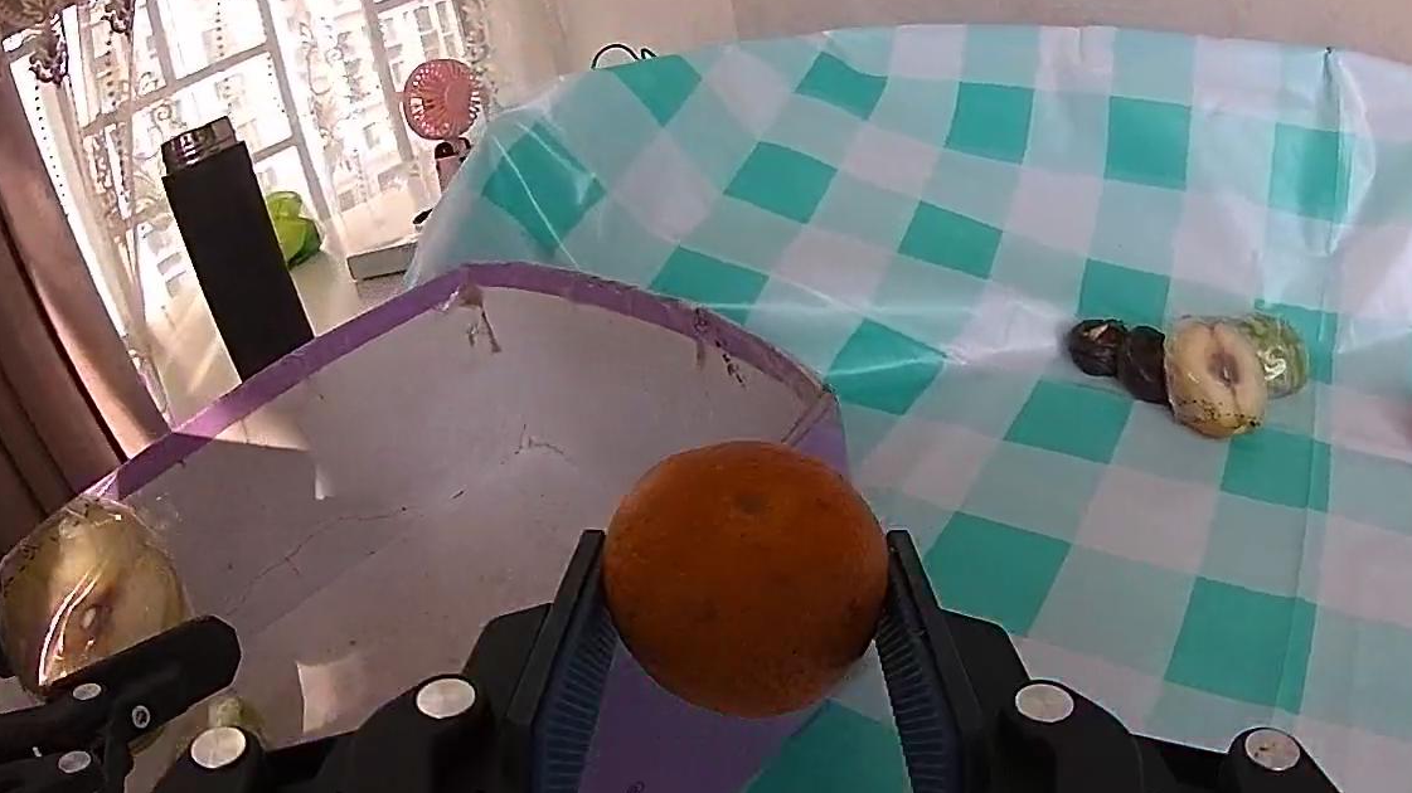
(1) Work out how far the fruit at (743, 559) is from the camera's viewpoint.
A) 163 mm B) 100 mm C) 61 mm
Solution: B) 100 mm
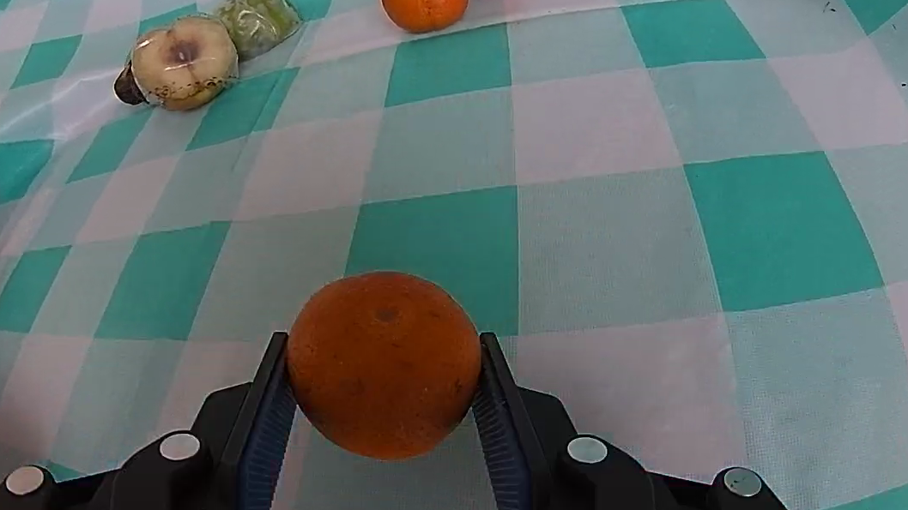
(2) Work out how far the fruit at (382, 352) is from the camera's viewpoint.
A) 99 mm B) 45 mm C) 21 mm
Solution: A) 99 mm
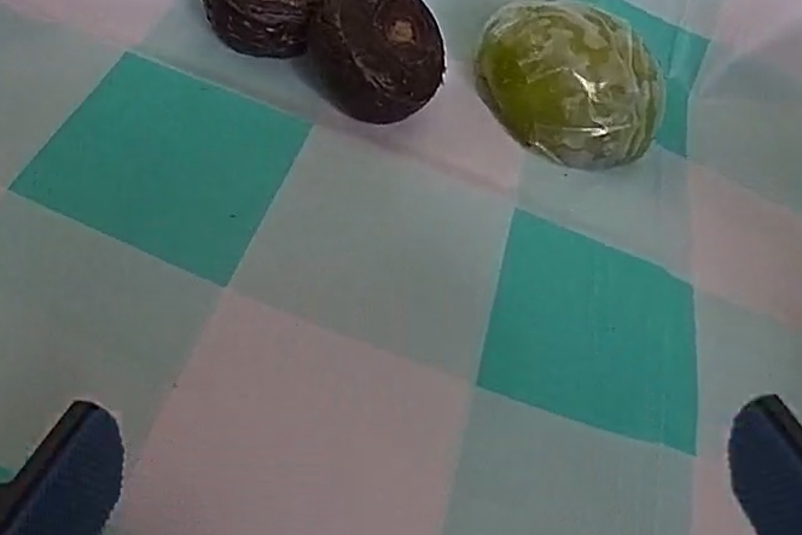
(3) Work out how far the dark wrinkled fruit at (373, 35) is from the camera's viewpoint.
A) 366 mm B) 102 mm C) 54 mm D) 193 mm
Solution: D) 193 mm
